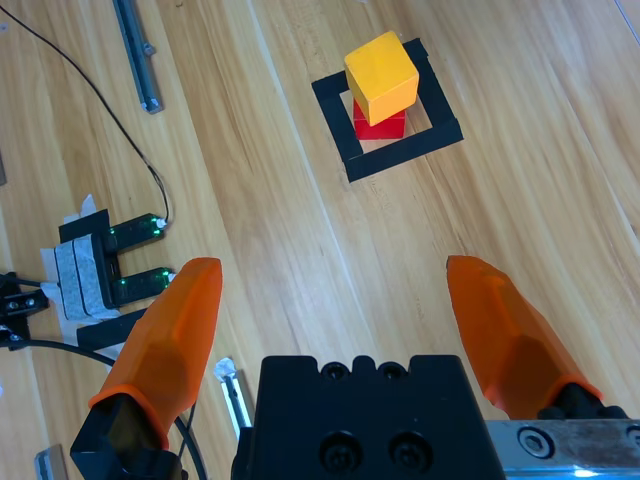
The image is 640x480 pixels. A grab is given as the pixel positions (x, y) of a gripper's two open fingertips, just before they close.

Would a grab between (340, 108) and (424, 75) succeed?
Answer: Yes

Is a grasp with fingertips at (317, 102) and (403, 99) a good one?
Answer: No

